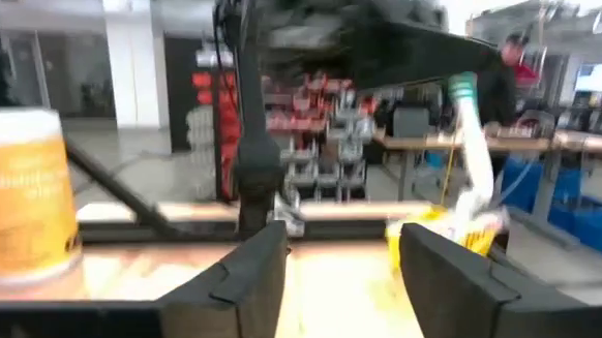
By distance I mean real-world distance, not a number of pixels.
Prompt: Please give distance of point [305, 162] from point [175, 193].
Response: 5.1 ft

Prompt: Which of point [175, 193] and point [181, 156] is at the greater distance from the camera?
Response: point [181, 156]

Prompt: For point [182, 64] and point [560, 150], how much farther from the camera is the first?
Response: 5.5 ft

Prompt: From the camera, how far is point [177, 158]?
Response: 14.7 ft

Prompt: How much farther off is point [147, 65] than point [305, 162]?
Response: 8.6 ft

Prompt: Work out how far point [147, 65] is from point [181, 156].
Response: 4.8 ft

